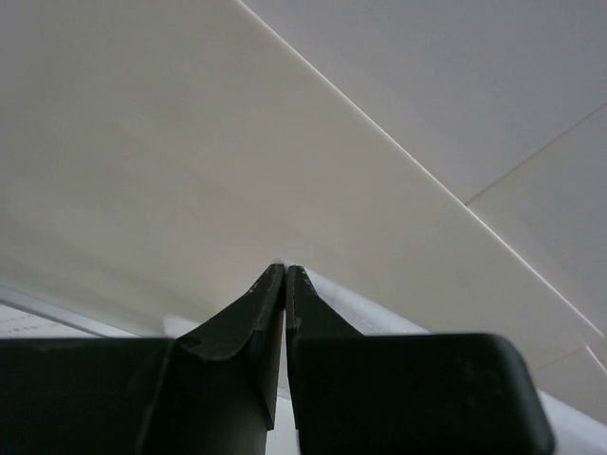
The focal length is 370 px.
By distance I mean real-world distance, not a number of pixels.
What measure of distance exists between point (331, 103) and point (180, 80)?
167 mm

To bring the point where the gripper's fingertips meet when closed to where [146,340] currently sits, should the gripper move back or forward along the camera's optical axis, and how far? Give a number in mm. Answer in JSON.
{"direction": "back", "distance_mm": 115}

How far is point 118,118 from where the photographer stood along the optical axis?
414 mm

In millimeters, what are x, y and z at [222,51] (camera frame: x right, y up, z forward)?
(-76, 186, 377)

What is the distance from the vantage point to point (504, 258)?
0.593 metres

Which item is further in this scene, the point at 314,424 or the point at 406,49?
the point at 406,49

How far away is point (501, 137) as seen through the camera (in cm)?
48.7

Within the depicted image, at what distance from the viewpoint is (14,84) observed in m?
0.386

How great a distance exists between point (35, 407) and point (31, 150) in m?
0.512

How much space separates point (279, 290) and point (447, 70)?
1.358 ft

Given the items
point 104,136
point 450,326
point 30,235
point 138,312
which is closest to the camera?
point 104,136

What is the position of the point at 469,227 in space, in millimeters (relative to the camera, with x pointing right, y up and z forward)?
(259, 7, 550)

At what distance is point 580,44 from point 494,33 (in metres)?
0.105

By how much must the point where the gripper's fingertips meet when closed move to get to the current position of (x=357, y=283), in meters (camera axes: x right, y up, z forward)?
(0.105, -0.068, 0.463)

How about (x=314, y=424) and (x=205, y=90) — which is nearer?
(x=314, y=424)

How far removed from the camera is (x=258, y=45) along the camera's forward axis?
0.377 m

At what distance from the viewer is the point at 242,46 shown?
375mm

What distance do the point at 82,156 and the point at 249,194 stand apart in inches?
8.15

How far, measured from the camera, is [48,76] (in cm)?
38.2

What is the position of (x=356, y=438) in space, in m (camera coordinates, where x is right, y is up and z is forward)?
(0.005, -0.016, 0.029)

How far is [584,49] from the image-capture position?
42.0 centimetres

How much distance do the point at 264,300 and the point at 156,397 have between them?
7.3 cm

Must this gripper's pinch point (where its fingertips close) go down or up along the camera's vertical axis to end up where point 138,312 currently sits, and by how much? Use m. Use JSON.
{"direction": "down", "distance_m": 0.122}

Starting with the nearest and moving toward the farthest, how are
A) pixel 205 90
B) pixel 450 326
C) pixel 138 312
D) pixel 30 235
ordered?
1. pixel 205 90
2. pixel 30 235
3. pixel 138 312
4. pixel 450 326

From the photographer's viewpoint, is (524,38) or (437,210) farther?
(437,210)

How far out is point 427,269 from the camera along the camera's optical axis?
1.961 feet

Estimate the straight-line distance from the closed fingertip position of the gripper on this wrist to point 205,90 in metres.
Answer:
0.317
